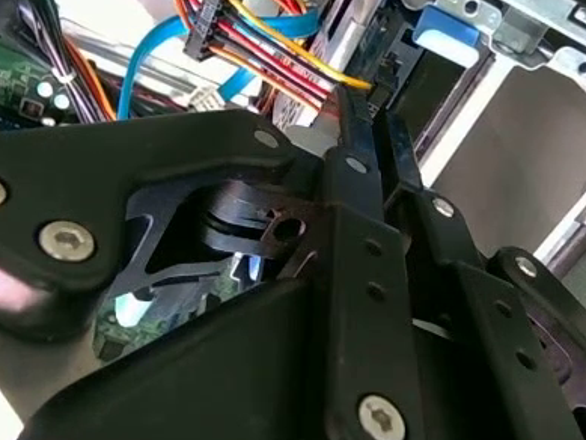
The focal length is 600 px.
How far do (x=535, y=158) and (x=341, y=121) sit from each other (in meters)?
0.12

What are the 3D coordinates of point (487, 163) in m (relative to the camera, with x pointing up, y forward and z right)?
(0.025, 0.262, 0.087)

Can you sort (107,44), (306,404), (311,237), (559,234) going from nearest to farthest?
1. (306,404)
2. (311,237)
3. (559,234)
4. (107,44)

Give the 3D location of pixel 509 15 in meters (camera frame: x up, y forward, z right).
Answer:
(0.051, 0.143, 0.054)

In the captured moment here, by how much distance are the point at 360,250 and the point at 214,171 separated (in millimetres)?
28

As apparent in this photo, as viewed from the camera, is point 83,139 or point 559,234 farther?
point 559,234

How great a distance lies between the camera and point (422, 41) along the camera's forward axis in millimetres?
144

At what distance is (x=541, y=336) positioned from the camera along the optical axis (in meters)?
0.10

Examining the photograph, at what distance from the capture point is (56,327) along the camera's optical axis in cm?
7.1

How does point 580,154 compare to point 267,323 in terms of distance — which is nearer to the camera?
point 267,323

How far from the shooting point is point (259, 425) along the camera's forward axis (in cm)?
6.7

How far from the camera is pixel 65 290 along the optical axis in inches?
2.67

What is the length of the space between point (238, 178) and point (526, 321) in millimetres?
53

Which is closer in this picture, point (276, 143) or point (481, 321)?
point (481, 321)

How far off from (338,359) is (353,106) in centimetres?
8.8

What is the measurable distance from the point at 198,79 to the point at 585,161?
0.21 metres

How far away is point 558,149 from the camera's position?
0.676 feet

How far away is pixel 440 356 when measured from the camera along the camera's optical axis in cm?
8.8

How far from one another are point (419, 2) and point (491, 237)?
12.2 centimetres

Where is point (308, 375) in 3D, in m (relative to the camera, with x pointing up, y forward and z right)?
(-0.019, 0.074, 0.002)

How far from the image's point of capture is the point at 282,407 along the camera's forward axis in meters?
0.07

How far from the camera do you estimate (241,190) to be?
0.348ft

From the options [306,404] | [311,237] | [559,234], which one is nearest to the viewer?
[306,404]
